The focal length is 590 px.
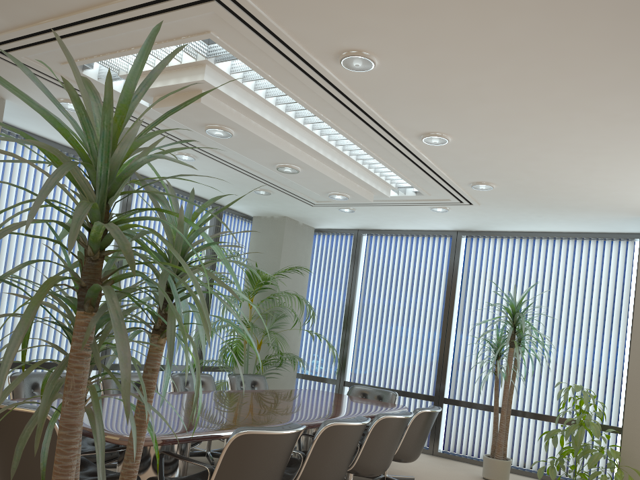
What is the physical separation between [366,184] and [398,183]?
52 centimetres

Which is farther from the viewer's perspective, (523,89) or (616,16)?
(523,89)

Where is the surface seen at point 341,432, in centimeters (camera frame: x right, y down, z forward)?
(15, 130, 392)

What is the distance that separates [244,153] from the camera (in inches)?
201

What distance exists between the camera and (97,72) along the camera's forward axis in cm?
438

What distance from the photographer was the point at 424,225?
8.06m

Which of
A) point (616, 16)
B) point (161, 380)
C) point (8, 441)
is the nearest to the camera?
point (616, 16)

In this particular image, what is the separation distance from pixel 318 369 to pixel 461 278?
2.56 metres

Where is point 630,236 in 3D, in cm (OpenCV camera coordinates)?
(364, -4, 706)

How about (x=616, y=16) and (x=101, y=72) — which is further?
(x=101, y=72)

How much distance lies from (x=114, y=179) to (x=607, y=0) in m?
2.43

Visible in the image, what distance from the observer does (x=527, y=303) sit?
7.62 meters

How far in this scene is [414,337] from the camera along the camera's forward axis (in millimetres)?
8259

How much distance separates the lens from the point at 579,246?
7406 millimetres

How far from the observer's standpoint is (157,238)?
24.8 ft

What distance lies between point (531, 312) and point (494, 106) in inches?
166

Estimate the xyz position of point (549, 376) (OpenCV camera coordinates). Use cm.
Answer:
(285, 169, 728)

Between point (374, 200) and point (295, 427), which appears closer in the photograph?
point (295, 427)

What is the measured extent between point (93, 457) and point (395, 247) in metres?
5.59

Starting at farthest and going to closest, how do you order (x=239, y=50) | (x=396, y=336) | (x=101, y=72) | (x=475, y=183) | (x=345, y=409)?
1. (x=396, y=336)
2. (x=475, y=183)
3. (x=345, y=409)
4. (x=101, y=72)
5. (x=239, y=50)

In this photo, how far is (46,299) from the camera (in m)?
6.22

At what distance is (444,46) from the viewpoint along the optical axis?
333cm

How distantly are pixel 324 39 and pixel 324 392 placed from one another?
14.4 ft
